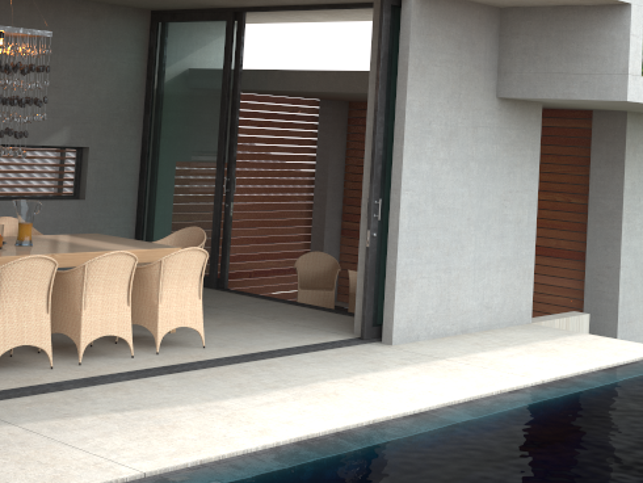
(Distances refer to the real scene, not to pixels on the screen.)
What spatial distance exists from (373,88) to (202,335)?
2755 millimetres

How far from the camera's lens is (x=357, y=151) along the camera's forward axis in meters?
17.1

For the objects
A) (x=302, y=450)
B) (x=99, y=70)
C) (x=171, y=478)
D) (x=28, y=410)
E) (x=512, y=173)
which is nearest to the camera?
(x=171, y=478)

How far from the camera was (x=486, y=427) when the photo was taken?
805 cm

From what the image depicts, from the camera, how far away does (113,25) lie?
45.8ft

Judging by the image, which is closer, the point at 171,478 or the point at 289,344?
the point at 171,478

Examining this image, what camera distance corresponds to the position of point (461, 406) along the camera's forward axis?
8611 mm

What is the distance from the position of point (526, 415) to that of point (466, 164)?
354 cm

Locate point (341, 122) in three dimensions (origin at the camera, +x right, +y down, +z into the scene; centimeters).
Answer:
(30, -174, 1708)

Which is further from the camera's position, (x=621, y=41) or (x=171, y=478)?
(x=621, y=41)

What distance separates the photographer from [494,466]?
7134 mm

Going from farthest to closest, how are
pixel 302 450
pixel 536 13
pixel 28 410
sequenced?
1. pixel 536 13
2. pixel 28 410
3. pixel 302 450

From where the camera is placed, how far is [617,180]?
13.8 m

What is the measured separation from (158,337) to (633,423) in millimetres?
3838

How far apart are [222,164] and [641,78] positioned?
5.03 m

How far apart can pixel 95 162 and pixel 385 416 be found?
6981 mm

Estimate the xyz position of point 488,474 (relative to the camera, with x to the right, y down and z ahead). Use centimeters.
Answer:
(98, 133, 696)

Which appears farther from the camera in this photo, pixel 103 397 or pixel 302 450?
pixel 103 397

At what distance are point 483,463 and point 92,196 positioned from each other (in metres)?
8.06

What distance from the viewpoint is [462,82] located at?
36.7 feet

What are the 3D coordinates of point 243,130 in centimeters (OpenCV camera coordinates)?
(-109, -155, 1627)

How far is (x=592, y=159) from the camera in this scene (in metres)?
14.0

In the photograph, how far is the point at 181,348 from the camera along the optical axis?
10091 mm
